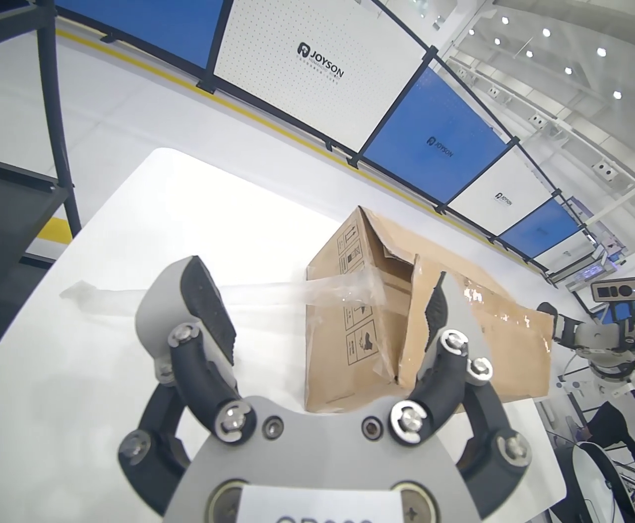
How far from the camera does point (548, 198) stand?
307.3 cm

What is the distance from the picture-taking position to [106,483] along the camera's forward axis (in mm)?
177

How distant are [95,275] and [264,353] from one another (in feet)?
0.728

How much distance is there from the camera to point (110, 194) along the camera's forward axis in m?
0.968

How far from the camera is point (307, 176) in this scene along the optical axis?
6.349ft

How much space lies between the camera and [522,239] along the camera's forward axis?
3662 mm

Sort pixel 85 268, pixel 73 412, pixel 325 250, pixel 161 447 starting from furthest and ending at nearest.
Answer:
pixel 325 250 → pixel 85 268 → pixel 73 412 → pixel 161 447

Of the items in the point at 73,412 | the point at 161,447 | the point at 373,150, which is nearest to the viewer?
the point at 161,447

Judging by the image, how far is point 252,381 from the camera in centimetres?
28.7

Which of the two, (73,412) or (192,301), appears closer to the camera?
(192,301)

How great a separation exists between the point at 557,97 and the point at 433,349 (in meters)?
6.045

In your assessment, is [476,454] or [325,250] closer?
[476,454]

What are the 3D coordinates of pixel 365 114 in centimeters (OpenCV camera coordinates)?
(39.3, -137.2, 216.7)

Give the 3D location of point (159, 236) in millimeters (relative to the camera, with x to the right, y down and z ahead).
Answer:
(-236, -37, 333)

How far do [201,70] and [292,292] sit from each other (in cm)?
240.9

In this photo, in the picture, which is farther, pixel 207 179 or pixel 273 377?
pixel 207 179

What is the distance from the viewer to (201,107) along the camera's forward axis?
1715 mm

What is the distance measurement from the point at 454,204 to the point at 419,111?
4.646 feet

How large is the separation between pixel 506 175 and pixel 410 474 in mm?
3682

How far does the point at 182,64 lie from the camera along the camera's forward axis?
1.763m

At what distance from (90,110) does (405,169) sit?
2642 millimetres

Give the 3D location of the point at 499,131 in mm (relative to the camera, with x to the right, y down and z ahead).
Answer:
(1838, -1367, 2361)

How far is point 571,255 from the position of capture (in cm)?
399.3
